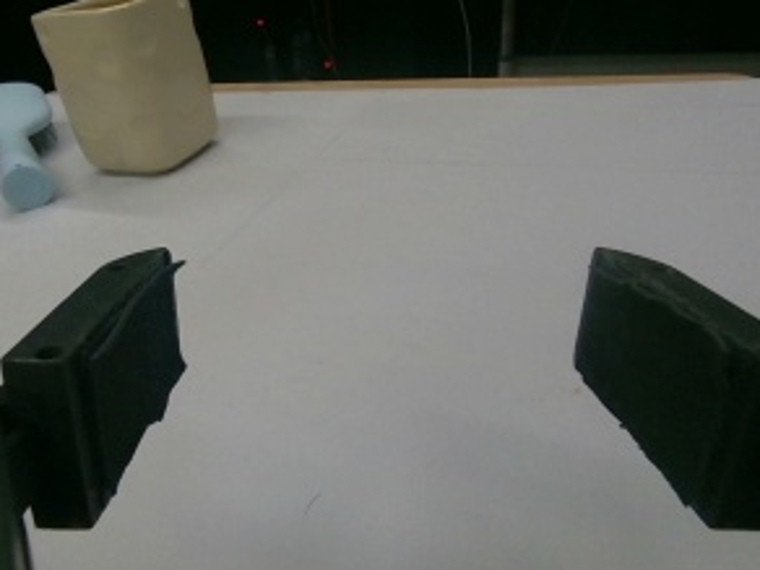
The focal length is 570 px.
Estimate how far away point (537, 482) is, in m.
0.156
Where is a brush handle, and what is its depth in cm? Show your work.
Pixel: (27, 186)
Edges: (0, 185), (38, 162)
Size in pixels = sqrt((38 - 0)^2 + (185 - 162)^2) = 44 px
True size ≈ 2.7 cm
Depth = focal length * true size / size in pixels = 570 * 2.7 / 44 = 35.0 cm
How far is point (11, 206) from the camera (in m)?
0.376
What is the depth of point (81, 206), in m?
0.360
